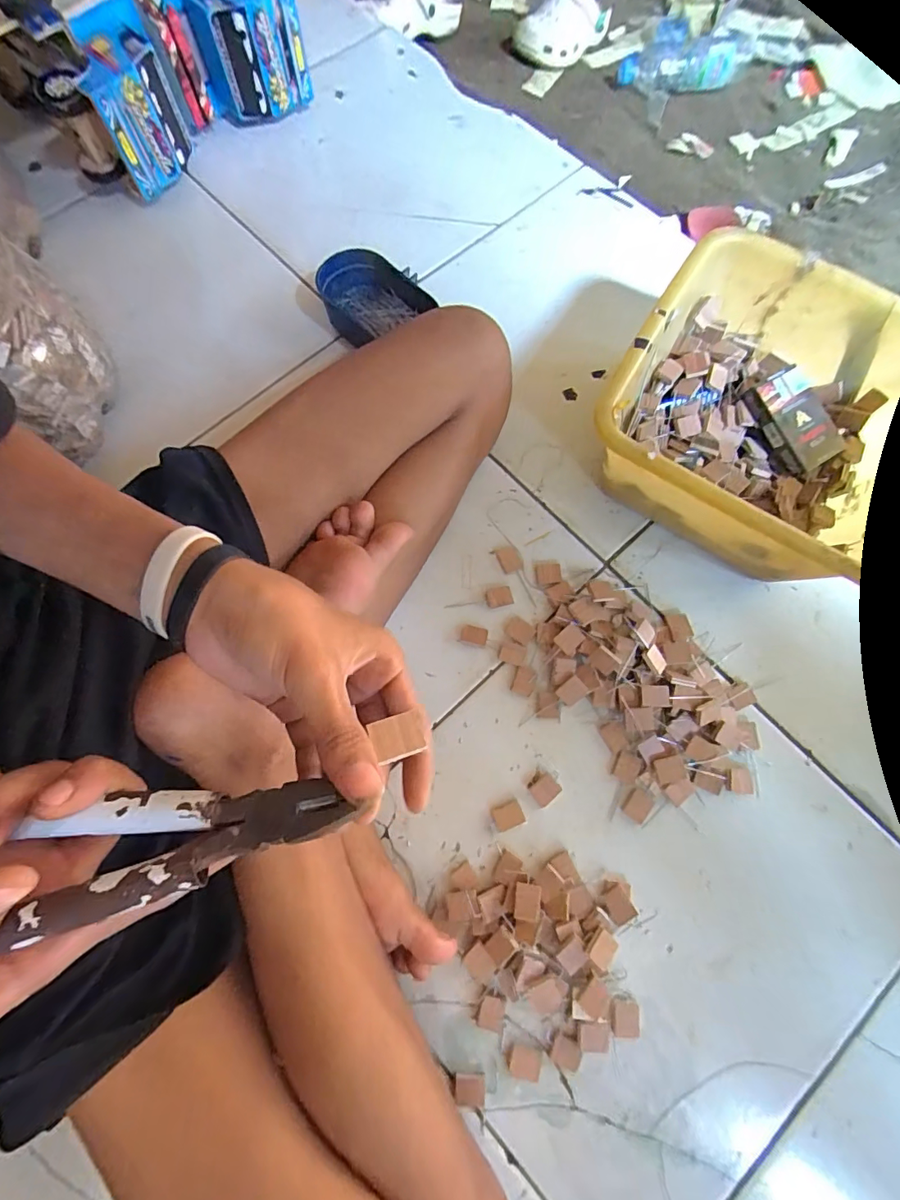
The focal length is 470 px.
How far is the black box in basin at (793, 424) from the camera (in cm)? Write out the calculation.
Edges: (766, 378), (820, 470)
Actual size ≈ 10.3 cm
Size in the image = √((820 - 766)² + (470 - 378)²) = 107 px
Distance = focal length · actual size / size in the image = 470 · 10.3 / 107 = 45.2 cm
